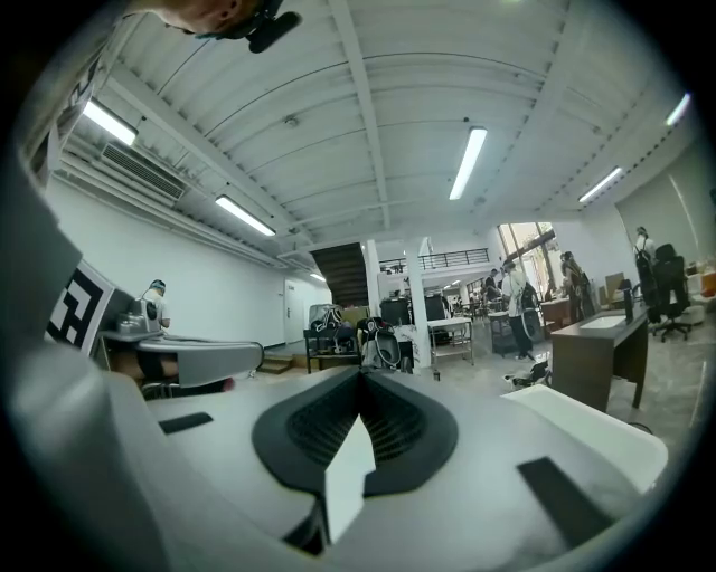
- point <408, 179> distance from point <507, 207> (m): 2.44
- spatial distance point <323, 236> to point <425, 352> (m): 3.15
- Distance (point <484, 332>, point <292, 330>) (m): 5.32
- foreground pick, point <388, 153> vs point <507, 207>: point <388, 153>
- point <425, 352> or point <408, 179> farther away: point <425, 352>
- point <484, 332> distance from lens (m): 3.45
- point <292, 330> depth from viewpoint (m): 4.93
